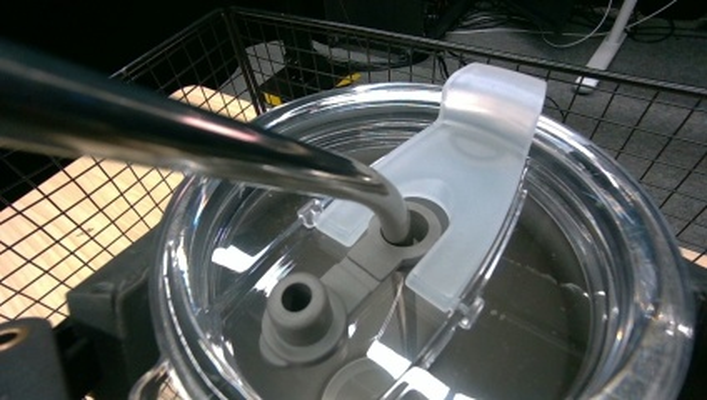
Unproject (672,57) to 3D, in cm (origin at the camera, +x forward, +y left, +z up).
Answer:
(139.1, -123.5, 54.9)

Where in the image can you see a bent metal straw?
(207, 140)

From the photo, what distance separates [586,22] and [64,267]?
1971mm

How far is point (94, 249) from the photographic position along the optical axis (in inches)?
13.20

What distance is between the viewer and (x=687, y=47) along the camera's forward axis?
4.661 feet

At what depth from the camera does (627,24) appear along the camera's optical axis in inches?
58.52

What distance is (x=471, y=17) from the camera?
5.507 feet

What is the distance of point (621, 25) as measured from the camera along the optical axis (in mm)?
1392

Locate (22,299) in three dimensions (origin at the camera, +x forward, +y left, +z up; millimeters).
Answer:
(302, 277, -83)

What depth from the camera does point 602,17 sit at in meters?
1.55

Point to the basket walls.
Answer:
[102,207]

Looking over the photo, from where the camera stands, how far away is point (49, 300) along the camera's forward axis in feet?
0.99

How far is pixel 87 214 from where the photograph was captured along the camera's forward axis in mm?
358

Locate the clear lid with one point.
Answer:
(536, 275)
